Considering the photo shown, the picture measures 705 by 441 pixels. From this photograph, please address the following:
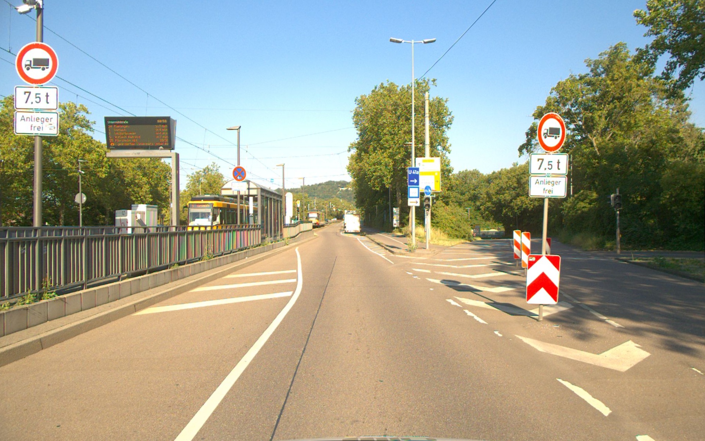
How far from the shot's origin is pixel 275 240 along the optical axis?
106 ft

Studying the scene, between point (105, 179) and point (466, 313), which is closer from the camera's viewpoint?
point (466, 313)

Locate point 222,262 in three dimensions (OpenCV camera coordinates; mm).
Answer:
(-4249, 1370, 18580)

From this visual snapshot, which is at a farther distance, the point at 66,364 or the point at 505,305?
the point at 505,305

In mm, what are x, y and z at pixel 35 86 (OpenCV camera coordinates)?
(-4527, -1741, 8306)

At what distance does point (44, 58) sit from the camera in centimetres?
854

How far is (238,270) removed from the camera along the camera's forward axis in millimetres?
19030

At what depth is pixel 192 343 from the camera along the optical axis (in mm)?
8023

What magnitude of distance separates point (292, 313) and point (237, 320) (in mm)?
1246

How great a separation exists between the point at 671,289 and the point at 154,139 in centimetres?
1384

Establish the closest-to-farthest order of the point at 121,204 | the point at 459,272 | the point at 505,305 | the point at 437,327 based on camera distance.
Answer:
the point at 437,327, the point at 505,305, the point at 459,272, the point at 121,204

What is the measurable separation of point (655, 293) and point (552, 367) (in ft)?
30.9

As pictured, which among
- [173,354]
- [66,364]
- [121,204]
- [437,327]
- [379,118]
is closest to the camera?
[66,364]

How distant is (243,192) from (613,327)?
16.7 m

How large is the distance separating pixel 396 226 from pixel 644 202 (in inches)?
1528

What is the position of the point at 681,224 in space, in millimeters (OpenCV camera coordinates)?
(17959, 398, 32969)

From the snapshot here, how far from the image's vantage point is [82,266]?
9.33 meters

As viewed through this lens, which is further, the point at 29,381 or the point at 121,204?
the point at 121,204

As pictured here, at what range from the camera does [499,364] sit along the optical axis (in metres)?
6.86

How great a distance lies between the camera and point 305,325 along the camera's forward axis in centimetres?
949

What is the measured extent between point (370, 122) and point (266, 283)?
4849cm

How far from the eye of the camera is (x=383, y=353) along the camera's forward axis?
7411 mm

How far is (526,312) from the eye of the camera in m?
11.2
